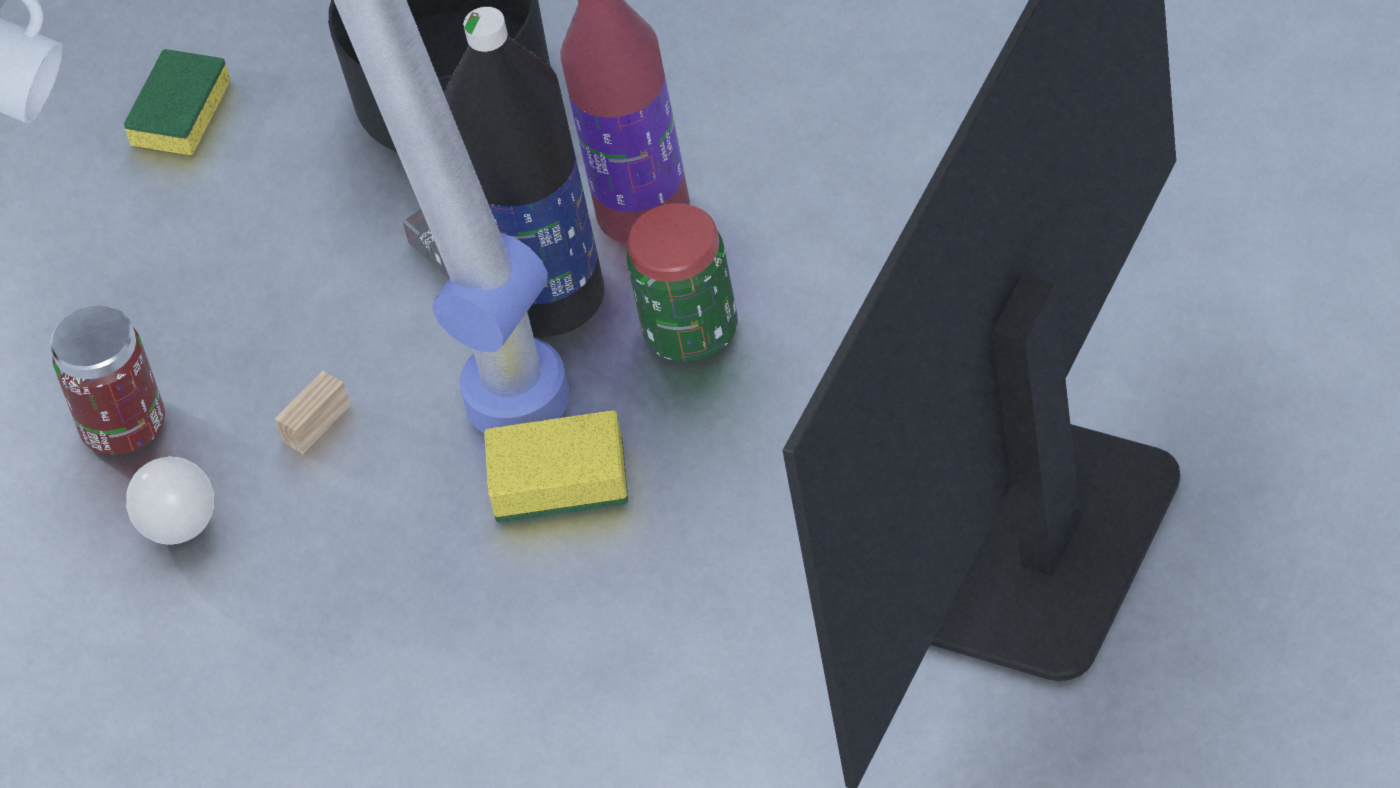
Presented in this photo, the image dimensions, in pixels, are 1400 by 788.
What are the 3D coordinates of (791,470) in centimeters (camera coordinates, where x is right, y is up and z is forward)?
(5.7, -4.8, 287.2)

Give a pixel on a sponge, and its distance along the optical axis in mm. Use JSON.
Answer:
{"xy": [555, 466], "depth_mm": 3447}

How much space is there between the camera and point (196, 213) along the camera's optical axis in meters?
3.707

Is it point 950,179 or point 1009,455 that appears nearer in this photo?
point 950,179

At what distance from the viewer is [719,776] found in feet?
10.800

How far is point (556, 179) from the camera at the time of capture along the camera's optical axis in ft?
11.331

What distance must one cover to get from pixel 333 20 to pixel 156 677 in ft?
1.957

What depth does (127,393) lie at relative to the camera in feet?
11.491

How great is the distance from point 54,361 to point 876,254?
0.643 metres

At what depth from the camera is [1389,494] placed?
132.78 inches

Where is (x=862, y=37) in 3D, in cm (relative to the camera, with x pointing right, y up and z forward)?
(13.3, 29.1, 373.4)

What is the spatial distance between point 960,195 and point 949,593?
13.30 inches

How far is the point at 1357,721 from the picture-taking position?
3.250m

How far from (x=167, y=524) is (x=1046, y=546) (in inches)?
26.16

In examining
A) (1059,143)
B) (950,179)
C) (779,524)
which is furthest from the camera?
(779,524)

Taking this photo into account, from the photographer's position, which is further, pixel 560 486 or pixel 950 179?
pixel 560 486

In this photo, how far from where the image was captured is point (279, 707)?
3.382m

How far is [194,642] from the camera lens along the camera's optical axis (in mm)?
3431

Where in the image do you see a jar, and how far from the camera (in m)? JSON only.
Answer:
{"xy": [107, 380], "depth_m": 3.485}
